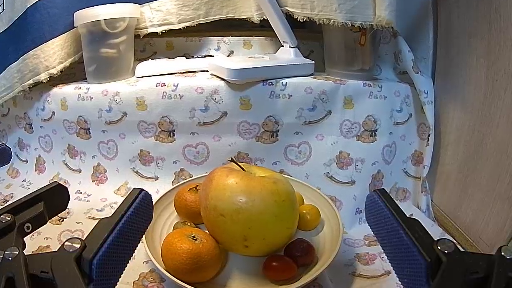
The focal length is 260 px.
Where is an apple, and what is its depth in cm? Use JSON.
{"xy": [249, 204], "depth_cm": 19.0}
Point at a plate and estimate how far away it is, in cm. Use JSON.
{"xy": [242, 281], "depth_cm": 18.2}
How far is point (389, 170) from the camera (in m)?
0.321
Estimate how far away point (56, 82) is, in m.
0.308
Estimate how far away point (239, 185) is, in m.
0.200
